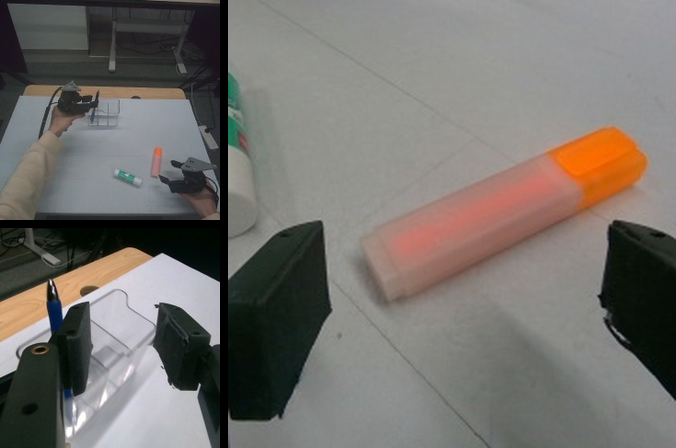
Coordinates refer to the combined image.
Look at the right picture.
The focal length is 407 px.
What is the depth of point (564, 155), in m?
0.157
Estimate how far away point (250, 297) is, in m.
0.065
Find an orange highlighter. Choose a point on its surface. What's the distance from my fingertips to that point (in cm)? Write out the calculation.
Where the fingertips would meet: pixel (460, 247), depth ≈ 11.2 cm
Orange highlighter: pixel (501, 211), depth ≈ 14.4 cm
Ahead = object depth − fingertip depth = 14.4 − 11.2 = 3.2 cm
Right of the fingertips ≈ 1.7 cm
Down from the fingertips ≈ -1.1 cm
Straight-line distance = √(ahead² + right² + down²) = √(3.2² + 1.7² + (-1.1)²) = 3.8 cm
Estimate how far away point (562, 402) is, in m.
0.120
